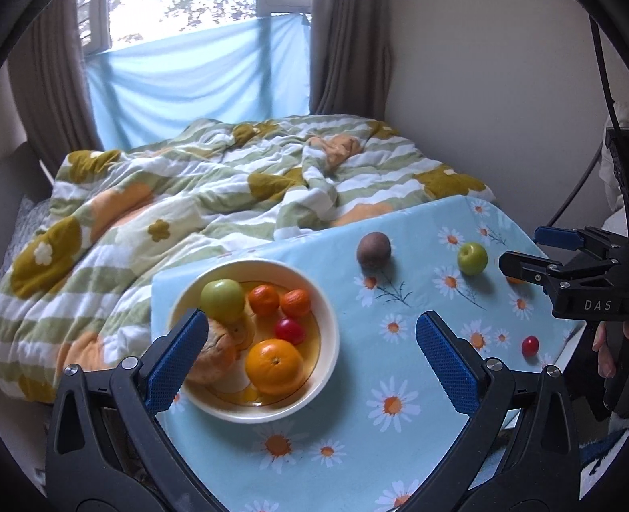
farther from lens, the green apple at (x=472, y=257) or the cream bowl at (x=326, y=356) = green apple
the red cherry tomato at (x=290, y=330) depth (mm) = 263
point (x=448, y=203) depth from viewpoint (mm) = 472
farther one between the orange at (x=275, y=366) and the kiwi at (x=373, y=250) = kiwi
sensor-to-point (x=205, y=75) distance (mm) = 996
